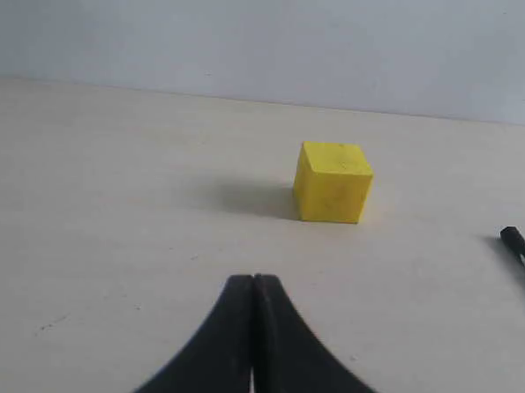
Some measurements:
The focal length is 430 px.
can u tell if the yellow cube is left or right of gripper
The answer is right.

Along the tool's pointing axis, how far past the tip is the yellow cube?
I'd say 27.7 centimetres.

